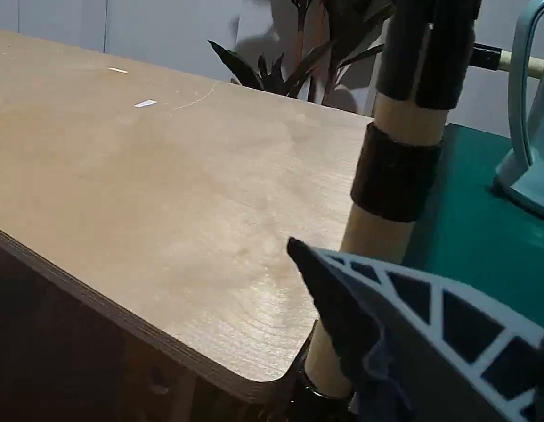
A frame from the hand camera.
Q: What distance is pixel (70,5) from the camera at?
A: 1.884 m
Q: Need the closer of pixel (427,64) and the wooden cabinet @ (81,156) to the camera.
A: pixel (427,64)
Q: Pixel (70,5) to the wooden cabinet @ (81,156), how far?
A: 1.815 m
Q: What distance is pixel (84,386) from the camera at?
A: 1.093 m
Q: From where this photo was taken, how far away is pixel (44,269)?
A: 0.316 m
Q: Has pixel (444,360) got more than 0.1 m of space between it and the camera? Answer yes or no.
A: no
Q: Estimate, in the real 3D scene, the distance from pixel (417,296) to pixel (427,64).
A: 0.114 m
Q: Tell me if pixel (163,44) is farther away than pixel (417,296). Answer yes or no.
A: yes
